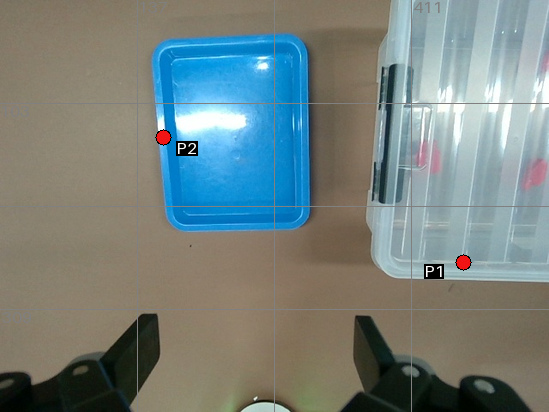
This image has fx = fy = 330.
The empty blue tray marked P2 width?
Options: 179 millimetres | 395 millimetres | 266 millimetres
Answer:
266 millimetres
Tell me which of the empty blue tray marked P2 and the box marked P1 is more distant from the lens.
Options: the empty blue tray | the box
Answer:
the empty blue tray
